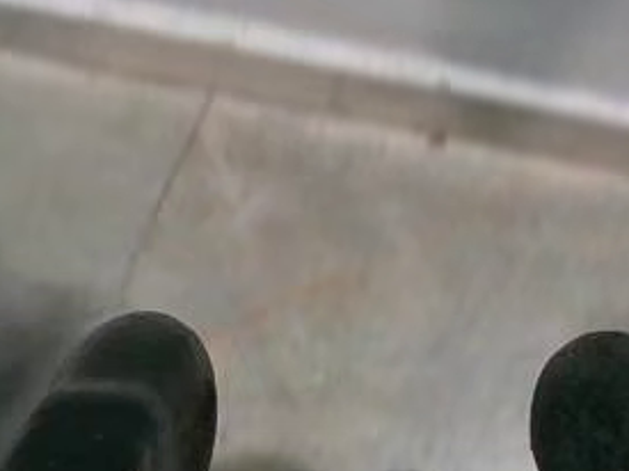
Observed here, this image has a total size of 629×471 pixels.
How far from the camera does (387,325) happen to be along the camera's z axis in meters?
0.70

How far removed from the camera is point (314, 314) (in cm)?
69.7

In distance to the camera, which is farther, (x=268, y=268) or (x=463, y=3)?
(x=268, y=268)

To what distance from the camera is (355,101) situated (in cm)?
70.2

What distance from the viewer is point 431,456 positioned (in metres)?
0.67

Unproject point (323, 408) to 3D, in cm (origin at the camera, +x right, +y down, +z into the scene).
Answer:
(0.7, 12.7, 68.0)

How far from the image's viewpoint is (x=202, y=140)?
726 millimetres

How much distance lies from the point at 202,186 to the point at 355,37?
0.557 ft

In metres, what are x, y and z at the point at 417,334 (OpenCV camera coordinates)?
(0.077, 0.075, 0.695)

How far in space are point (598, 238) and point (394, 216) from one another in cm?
15.8

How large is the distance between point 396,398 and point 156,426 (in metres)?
0.62

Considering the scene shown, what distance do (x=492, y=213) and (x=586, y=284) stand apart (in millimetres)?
89

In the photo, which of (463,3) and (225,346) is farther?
(225,346)

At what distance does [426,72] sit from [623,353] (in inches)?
22.57

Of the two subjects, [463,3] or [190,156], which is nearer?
[463,3]

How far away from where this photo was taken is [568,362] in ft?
0.33

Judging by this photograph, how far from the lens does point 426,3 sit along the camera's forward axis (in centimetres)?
57.5

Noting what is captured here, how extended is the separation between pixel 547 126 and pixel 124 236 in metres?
0.32

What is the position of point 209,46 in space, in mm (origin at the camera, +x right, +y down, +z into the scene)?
(-74, -132, 667)

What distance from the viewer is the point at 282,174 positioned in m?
0.72

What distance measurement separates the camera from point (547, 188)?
28.56 inches
